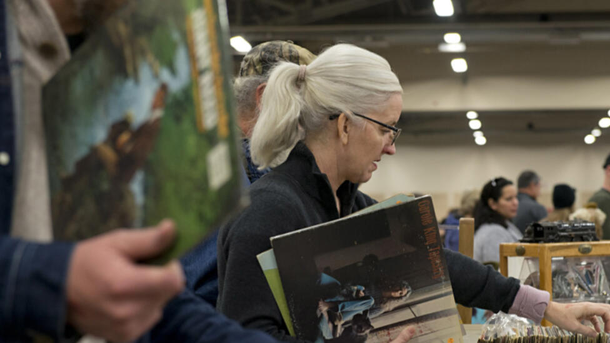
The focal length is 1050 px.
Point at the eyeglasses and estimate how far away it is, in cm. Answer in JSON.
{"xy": [385, 125], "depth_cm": 202.1}
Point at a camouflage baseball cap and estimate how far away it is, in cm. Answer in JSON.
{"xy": [273, 57], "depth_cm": 233.4}
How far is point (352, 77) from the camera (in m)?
1.973
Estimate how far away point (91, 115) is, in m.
1.276
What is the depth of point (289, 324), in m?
1.786
